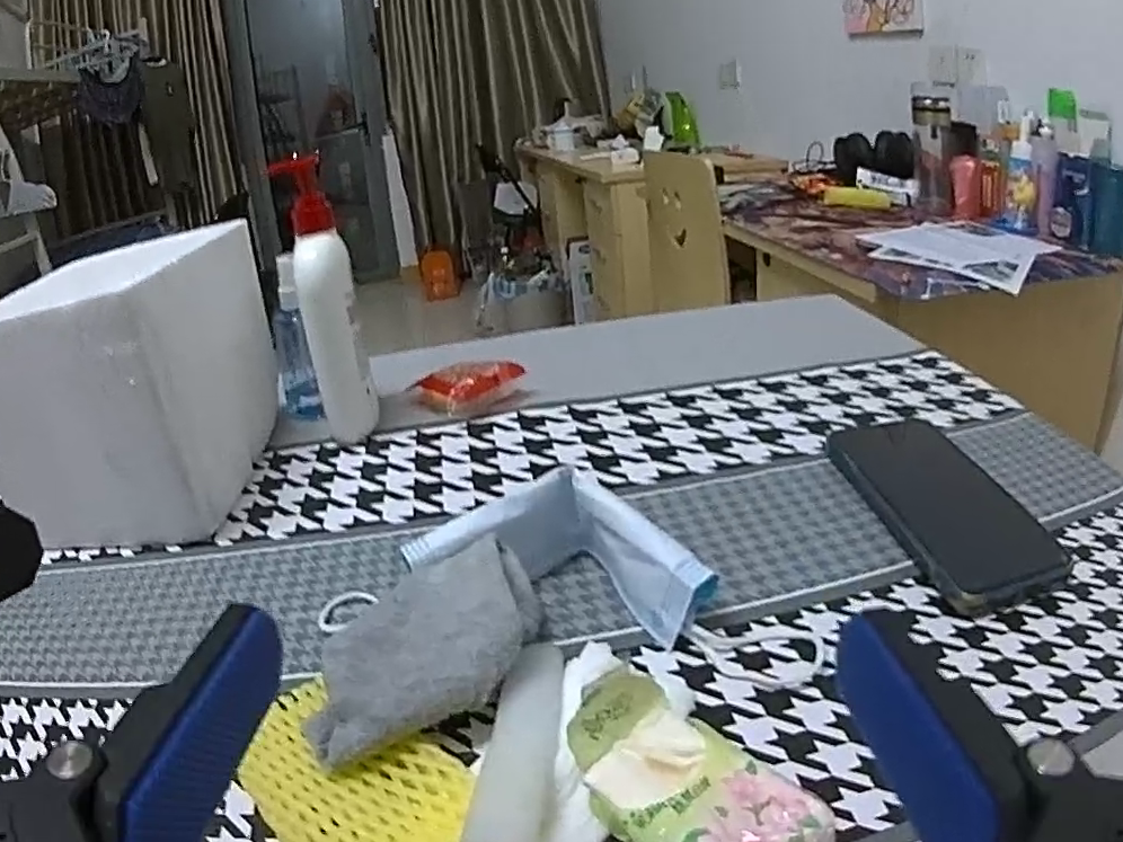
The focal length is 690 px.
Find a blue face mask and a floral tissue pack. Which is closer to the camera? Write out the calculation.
Blue face mask: pixel (613, 549), depth ~ 30.3 cm
Floral tissue pack: pixel (714, 821), depth ~ 17.2 cm
Depths: 17.2 < 30.3
Answer: floral tissue pack
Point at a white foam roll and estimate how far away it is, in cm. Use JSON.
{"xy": [515, 762], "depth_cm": 20.8}
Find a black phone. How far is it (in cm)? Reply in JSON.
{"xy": [946, 515], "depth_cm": 30.7}
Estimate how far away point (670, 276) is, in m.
1.388
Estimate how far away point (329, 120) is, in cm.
361.1
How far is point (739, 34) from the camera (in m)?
1.972
